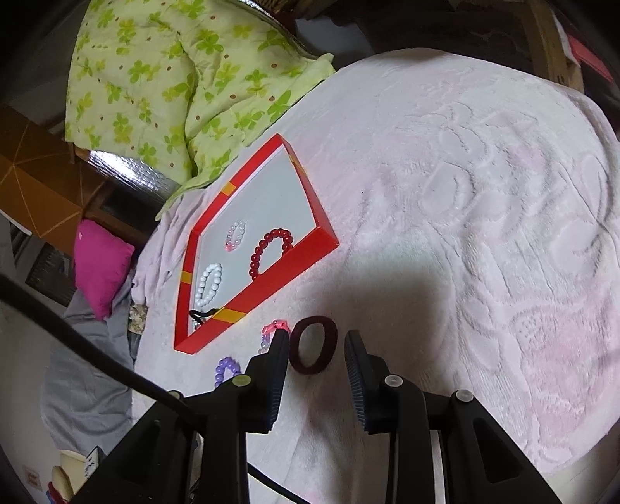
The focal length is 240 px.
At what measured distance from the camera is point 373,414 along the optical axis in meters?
0.064

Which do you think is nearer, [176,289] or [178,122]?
[176,289]

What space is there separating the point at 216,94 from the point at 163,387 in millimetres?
876

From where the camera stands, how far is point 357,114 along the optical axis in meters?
0.276

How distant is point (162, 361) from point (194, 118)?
78.6 cm

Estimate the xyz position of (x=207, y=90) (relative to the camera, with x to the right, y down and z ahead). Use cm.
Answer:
(-37.9, -65.2, 59.8)

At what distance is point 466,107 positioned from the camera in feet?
0.534

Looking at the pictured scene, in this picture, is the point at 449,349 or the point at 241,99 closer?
the point at 449,349

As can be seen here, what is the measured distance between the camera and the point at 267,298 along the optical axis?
0.233 metres

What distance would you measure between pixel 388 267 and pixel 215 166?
0.703m

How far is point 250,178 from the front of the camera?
0.389m

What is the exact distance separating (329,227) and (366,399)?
162 millimetres

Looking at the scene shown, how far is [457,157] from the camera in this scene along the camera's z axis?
0.510 ft

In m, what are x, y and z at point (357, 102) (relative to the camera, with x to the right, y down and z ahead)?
(0.066, -0.262, 0.292)

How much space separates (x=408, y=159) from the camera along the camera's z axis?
0.191 metres

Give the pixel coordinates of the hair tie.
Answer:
(313,344)

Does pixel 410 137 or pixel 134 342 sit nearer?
pixel 410 137

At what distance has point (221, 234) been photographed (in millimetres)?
370
